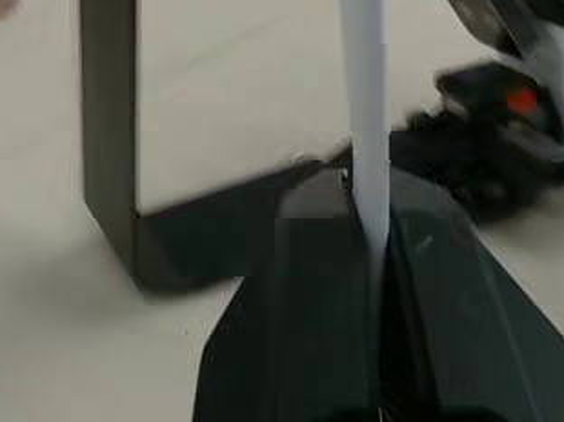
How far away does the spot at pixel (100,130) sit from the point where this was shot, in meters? The spot at pixel (100,130) appears at a camera distance of 0.242 m.
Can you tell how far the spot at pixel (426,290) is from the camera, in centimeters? The distance from the camera to the spot at pixel (426,290) is 6.8 cm.
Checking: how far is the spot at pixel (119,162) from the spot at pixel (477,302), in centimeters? The estimated distance from the spot at pixel (477,302) to the spot at pixel (119,162) is 18.7 cm.
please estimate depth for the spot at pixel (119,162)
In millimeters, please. From the lens, the spot at pixel (119,162) is about 238 mm away.
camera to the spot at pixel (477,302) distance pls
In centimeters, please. The spot at pixel (477,302) lies at roughly 6.8 cm from the camera.
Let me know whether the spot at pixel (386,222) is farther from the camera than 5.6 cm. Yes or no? yes
